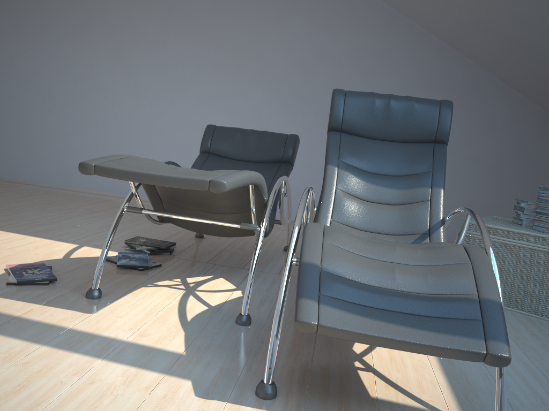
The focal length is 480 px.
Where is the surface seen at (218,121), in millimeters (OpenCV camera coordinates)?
(-646, -973, 5479)

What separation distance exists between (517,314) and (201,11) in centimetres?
443

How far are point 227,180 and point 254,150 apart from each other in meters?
1.76

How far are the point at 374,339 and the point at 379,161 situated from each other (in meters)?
1.59

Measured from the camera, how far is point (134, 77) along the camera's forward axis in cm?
557

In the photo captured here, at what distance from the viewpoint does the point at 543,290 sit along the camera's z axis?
9.50 ft

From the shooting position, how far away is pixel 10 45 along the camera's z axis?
18.9 ft

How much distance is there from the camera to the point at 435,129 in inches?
111

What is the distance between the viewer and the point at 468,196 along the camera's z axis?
5151 mm

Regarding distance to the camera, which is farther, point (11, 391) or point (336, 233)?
point (336, 233)

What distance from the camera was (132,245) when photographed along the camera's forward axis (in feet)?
10.8

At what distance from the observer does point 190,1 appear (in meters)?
5.38

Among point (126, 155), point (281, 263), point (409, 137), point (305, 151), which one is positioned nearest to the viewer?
point (126, 155)

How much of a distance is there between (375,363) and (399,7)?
4.09 m

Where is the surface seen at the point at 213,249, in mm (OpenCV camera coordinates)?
(-475, 338, 3677)

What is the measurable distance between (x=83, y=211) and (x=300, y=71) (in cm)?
272

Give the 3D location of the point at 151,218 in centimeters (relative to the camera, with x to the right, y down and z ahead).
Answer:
(-71, 8, 276)

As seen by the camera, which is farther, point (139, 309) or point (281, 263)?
point (281, 263)

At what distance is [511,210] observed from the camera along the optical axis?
5.10 meters

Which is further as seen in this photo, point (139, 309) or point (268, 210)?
point (268, 210)

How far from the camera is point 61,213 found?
434 cm

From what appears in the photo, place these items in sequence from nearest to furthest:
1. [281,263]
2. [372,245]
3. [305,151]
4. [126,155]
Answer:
[372,245] → [126,155] → [281,263] → [305,151]

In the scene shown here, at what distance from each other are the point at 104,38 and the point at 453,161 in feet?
13.9
